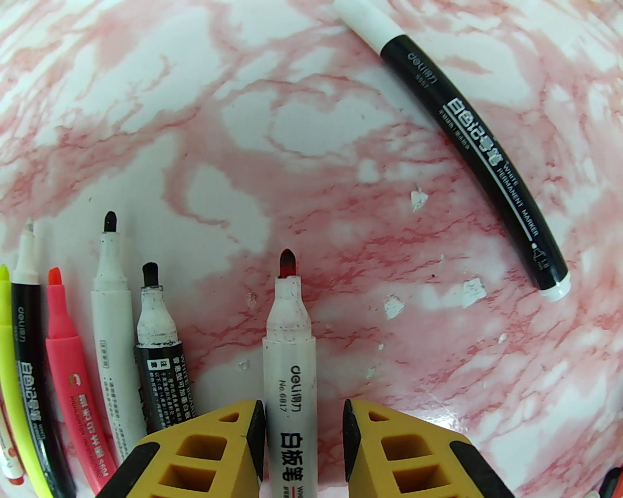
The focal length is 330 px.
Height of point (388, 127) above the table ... 0 centimetres.
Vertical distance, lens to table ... 10 centimetres.
